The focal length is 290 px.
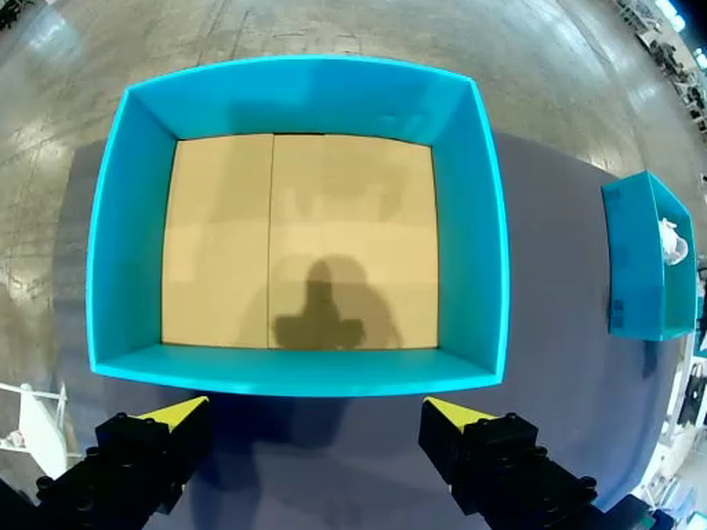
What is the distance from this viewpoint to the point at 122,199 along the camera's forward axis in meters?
0.228

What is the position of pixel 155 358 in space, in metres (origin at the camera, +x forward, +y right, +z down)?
(0.231, -0.196, 0.090)

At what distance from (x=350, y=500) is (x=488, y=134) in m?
0.483

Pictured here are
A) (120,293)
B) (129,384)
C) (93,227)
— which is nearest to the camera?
(93,227)

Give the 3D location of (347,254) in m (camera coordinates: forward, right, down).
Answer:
(0.349, -0.007, -0.012)

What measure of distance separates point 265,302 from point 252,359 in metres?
0.079

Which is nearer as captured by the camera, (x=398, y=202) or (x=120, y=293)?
(x=120, y=293)

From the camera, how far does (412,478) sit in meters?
0.333

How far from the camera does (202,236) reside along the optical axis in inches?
12.92

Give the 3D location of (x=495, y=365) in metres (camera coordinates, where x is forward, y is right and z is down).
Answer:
(0.223, 0.126, 0.083)

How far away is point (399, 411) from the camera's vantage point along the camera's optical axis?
1.117 ft

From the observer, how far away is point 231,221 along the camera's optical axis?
1.098ft

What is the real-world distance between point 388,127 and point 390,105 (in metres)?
0.046

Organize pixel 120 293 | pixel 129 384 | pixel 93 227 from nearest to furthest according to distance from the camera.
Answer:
pixel 93 227
pixel 120 293
pixel 129 384

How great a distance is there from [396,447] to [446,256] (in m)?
0.259

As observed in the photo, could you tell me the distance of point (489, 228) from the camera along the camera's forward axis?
24.7 cm

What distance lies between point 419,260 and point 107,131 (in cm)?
53.7

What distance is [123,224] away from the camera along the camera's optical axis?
0.233 meters

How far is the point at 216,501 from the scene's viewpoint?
292 mm

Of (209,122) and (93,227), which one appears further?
(209,122)

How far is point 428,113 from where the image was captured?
0.307 m

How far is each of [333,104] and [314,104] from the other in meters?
0.022
